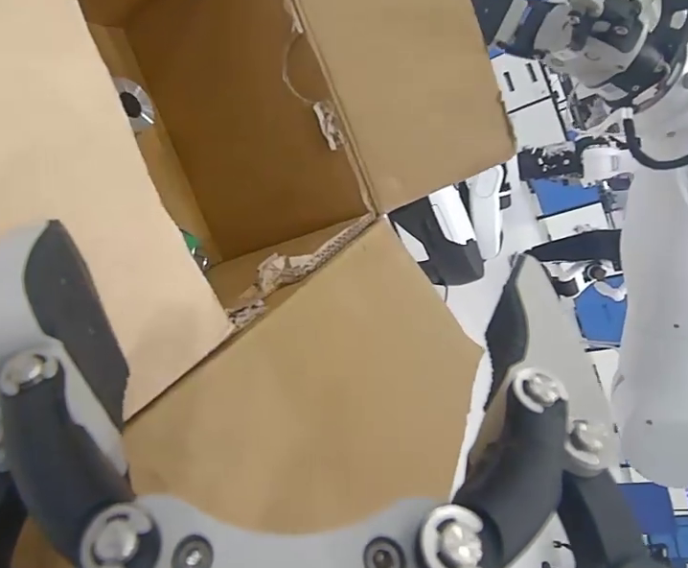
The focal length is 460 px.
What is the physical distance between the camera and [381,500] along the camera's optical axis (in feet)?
0.65

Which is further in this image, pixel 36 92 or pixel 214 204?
pixel 214 204

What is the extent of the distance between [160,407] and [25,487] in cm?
7.4

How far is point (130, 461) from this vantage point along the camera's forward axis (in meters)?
0.13

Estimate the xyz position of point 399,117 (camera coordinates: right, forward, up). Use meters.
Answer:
(0.041, 0.331, 0.121)

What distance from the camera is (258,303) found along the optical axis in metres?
0.21

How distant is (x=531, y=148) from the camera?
2277mm

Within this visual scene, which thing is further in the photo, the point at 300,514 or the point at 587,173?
the point at 587,173

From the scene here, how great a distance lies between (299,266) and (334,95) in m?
0.15

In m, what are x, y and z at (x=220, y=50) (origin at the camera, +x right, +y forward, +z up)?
(-0.093, 0.327, 0.179)

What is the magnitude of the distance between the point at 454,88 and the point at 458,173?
0.06 meters

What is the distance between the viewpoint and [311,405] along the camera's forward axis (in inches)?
7.56

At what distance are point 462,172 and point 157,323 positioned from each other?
266mm

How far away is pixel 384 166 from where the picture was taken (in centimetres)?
33.6

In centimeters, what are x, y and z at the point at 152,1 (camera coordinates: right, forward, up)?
(-15.0, 32.5, 22.4)

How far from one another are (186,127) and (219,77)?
0.05 meters

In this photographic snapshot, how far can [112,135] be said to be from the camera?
147mm

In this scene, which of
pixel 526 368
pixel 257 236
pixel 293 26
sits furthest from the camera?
pixel 257 236

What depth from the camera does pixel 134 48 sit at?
347 mm

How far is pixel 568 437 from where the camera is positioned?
87 mm

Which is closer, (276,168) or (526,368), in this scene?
(526,368)

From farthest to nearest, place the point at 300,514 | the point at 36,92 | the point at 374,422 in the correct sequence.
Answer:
the point at 374,422
the point at 300,514
the point at 36,92

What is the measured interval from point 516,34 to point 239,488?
0.41 m
